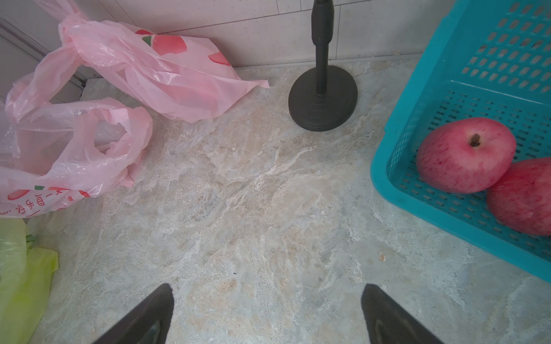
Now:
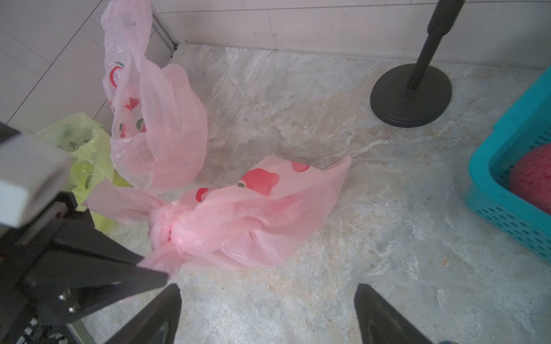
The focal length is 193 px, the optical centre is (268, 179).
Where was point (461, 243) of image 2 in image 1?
[391, 234]
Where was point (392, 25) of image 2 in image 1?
[291, 32]
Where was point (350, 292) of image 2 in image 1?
[306, 313]
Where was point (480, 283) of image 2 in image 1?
[413, 268]
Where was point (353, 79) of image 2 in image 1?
[270, 89]
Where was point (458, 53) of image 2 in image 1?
[356, 48]
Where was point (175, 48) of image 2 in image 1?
[83, 85]
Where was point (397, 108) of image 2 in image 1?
[313, 114]
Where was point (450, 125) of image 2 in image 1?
[362, 120]
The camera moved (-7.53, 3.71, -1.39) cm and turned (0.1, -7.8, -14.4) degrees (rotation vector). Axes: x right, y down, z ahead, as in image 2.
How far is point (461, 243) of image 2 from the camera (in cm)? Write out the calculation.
Same point in image 1: (391, 234)
Lens distortion: small
With the camera's turn undone = (391, 234) rotated by (-0.1, 7.8, 14.4) degrees = (411, 275)
Disparity in x = 411 - 461 = -50 px
Pixels from centre = 411 - 268 = 143 px
Depth = (focal length × move right - pixels from centre × move ahead) / disparity = (193 × (-7.53) - 143 × (-1.39)) / (-50) = (-1453.29 - (-198.77)) / (-50) = -1254.52 / (-50) = 25.1 cm
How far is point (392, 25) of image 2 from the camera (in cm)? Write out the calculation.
Same point in image 1: (291, 32)
Lens distortion: small, but non-square pixels can throw off triangulation
Depth ≈ 34.0 cm
